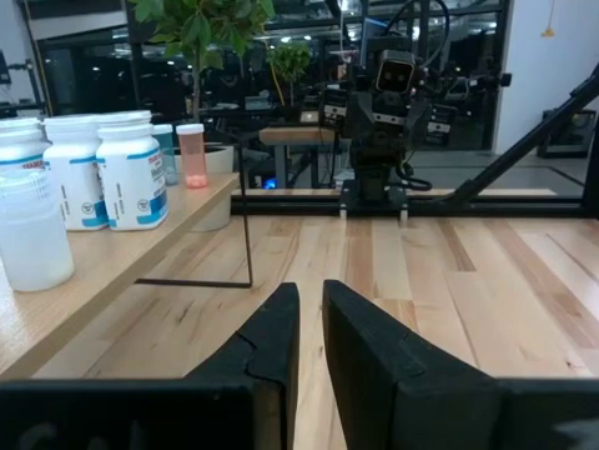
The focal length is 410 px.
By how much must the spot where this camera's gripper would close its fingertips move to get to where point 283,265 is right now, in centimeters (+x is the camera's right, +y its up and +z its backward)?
(-2.5, -3.7, -46.3)

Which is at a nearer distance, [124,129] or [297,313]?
[297,313]

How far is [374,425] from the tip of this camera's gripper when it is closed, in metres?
0.046

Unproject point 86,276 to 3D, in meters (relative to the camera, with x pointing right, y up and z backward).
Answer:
(-0.122, -0.030, -0.223)

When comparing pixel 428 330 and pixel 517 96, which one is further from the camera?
pixel 517 96

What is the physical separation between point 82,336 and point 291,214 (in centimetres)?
45.0

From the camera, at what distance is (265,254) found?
613 millimetres

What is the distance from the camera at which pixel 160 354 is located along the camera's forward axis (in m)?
0.388

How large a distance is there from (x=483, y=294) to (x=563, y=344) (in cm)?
10.2

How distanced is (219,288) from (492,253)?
385 mm

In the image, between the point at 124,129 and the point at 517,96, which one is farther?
the point at 517,96

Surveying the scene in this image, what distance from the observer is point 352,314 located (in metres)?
0.084

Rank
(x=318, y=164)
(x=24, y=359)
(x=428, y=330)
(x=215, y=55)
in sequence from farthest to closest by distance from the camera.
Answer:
(x=318, y=164) → (x=215, y=55) → (x=428, y=330) → (x=24, y=359)

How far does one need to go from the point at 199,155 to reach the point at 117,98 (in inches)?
165.22

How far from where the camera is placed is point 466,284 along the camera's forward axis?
1.666 feet

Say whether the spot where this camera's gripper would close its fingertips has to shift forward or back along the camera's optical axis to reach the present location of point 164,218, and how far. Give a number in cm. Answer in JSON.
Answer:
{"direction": "forward", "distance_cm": 20.6}

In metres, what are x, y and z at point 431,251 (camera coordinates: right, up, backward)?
(0.189, -0.039, -0.600)

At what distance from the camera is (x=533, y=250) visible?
59.5cm

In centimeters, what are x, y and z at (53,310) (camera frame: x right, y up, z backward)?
(-12.0, -4.2, -18.7)

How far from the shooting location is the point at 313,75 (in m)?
2.312

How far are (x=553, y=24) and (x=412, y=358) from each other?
15.481 ft

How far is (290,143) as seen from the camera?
7.133ft

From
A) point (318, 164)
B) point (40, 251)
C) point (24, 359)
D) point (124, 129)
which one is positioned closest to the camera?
point (24, 359)

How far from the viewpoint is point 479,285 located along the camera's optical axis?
0.504 meters

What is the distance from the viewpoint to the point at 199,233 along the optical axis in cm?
70.7

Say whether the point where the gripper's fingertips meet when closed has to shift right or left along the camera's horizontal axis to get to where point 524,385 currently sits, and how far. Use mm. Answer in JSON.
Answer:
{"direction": "right", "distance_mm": 17}

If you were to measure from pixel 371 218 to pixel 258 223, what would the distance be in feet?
0.673
